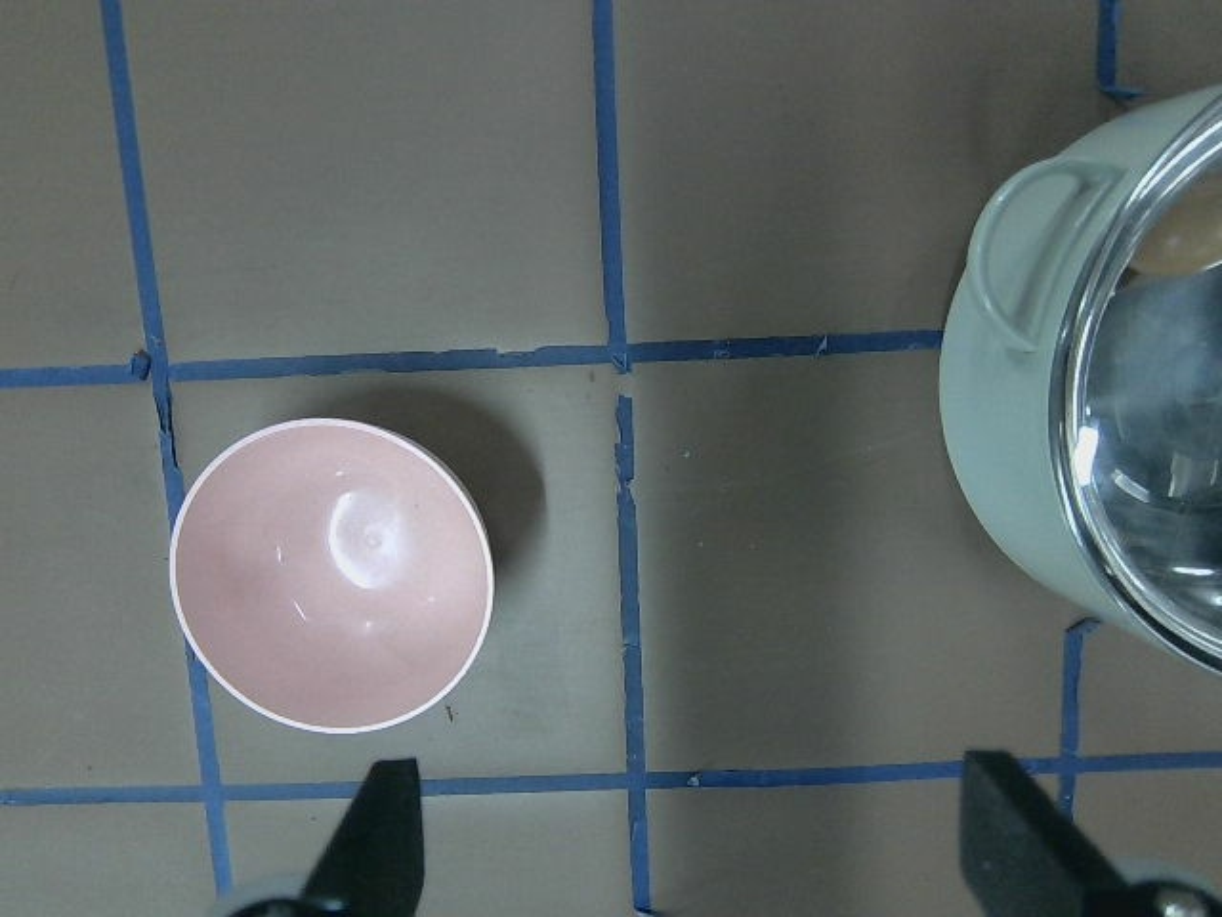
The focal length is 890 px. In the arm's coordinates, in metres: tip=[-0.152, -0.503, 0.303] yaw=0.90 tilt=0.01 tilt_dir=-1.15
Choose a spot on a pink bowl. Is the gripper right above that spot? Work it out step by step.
Pink bowl: at (333, 558)
Where the gripper would land: (648, 497)
Offset right in the image ≈ -0.164 m
Offset up in the image ≈ -0.028 m
Image right, in the arm's axes = (cos(yaw), sin(yaw)) = (cos(0.90), sin(0.90)) = (0.622, 0.783)
Image up, in the arm's axes = (-sin(yaw), cos(yaw)) = (-0.783, 0.622)
Move = offset right × image right + offset up × image up = -0.164 × (0.622, 0.783) + (-0.028) × (-0.783, 0.622) = (-0.080, -0.146) m
New position = tip + move = (-0.152, -0.503) + (-0.080, -0.146) = (-0.232, -0.649) m
Length of the move = √((-0.080)² + (-0.146)²) = 0.166 m
Lined up (within 0.02 m)? 0.166 ≥ 0.02, so no
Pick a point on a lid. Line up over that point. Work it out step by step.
Lid: at (1138, 440)
Where the gripper would land: (648, 497)
Offset right in the image ≈ 0.228 m
Offset up in the image ≈ 0.031 m
Image right, in the arm's axes = (cos(yaw), sin(yaw)) = (cos(0.90), sin(0.90)) = (0.622, 0.783)
Image up, in the arm's axes = (-sin(yaw), cos(yaw)) = (-0.783, 0.622)
Move = offset right × image right + offset up × image up = 0.228 × (0.622, 0.783) + 0.031 × (-0.783, 0.622) = (0.118, 0.198) m
New position = tip + move = (-0.152, -0.503) + (0.118, 0.198) = (-0.034, -0.305) m
Length of the move = √(0.118² + 0.198²) = 0.230 m
Lined up before the move (within 0.02 m)? 0.230 ≥ 0.02, so no
